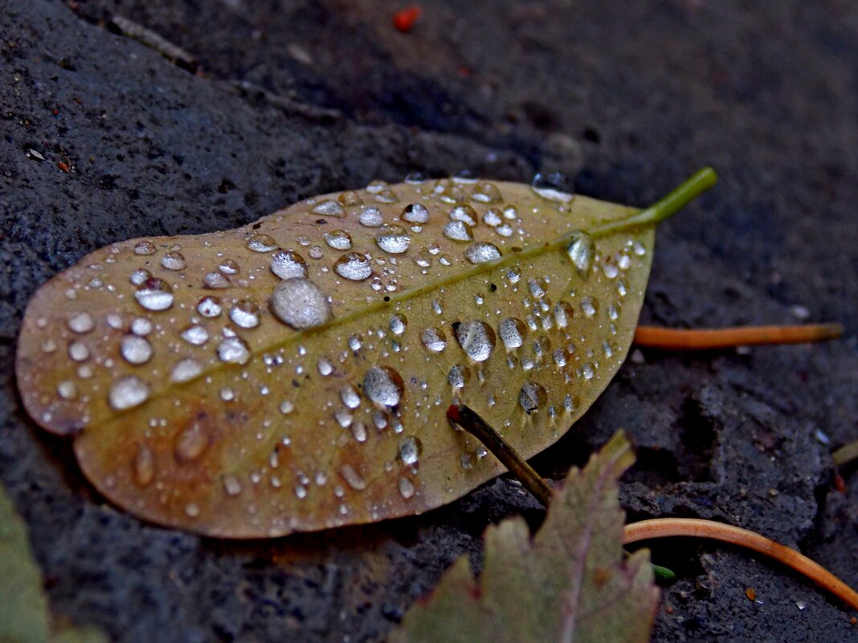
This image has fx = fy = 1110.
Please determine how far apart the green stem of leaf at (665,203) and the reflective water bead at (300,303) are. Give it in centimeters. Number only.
2.8
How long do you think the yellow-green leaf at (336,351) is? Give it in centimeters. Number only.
3.6
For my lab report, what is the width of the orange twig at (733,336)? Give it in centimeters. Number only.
0.1
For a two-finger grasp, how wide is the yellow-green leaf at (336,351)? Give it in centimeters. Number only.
1.6
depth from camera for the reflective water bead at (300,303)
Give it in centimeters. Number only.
5.6
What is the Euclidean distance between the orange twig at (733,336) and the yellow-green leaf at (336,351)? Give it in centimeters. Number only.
3.2
